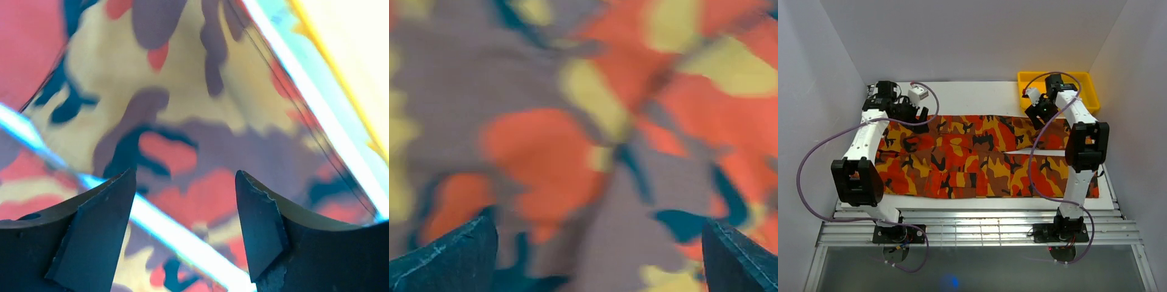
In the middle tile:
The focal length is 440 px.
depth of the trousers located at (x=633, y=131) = 30.0 cm.
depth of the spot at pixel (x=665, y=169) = 30.2 cm.
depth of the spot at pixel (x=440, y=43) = 29.4 cm.
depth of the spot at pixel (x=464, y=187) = 29.0 cm.
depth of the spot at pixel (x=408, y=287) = 8.9 cm.
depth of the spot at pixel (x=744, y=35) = 31.0 cm.
